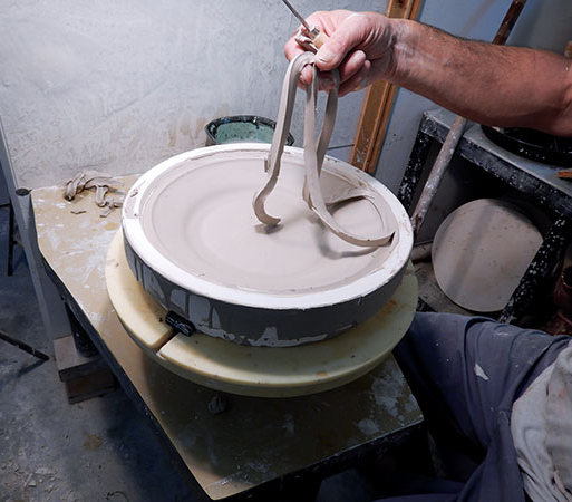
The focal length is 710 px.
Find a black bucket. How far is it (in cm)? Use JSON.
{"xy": [242, 131], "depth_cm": 115.6}
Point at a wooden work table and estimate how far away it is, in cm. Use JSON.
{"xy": [182, 404], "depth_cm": 81.0}
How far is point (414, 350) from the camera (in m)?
1.002
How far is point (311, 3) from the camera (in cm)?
108.3
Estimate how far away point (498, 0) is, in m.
1.296
